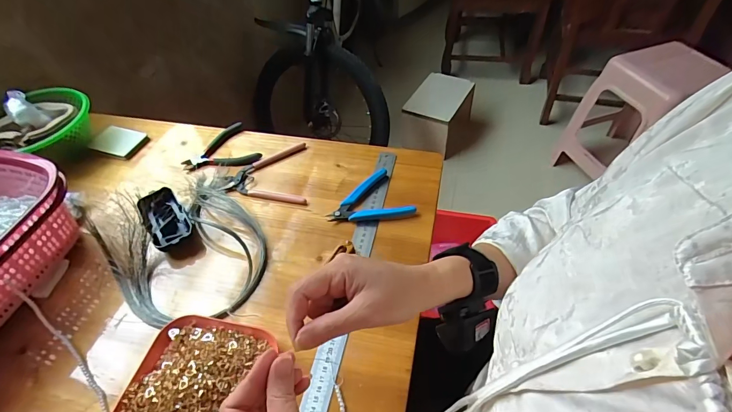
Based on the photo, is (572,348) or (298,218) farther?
(298,218)

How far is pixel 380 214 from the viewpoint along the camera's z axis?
534 mm

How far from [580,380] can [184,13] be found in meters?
1.299

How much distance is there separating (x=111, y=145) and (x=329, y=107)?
0.840 m

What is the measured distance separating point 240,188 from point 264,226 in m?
0.086

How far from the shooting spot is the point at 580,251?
25.7cm

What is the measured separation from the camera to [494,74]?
6.149 feet

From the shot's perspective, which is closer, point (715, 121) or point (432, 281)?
point (715, 121)

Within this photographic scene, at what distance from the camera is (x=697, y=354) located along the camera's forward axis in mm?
151

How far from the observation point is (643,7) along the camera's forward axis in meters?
1.285

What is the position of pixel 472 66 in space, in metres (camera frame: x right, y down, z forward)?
(0.511, -0.668, 1.853)

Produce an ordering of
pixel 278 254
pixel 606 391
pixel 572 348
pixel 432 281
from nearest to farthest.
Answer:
1. pixel 606 391
2. pixel 572 348
3. pixel 432 281
4. pixel 278 254

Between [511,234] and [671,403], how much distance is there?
24.7 centimetres

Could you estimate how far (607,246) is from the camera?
0.241 metres

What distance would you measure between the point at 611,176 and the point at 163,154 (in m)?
0.658

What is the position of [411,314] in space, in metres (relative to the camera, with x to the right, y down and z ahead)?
(0.037, 0.089, 0.316)

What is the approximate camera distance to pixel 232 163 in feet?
2.066

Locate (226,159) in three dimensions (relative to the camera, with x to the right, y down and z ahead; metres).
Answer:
(-0.228, -0.076, 0.632)

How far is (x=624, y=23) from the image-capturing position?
4.374 feet

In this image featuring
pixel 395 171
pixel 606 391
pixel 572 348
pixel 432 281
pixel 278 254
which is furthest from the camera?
pixel 395 171

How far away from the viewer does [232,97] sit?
1298 millimetres

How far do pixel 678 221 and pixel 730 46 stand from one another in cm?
167.2

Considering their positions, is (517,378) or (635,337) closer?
(635,337)
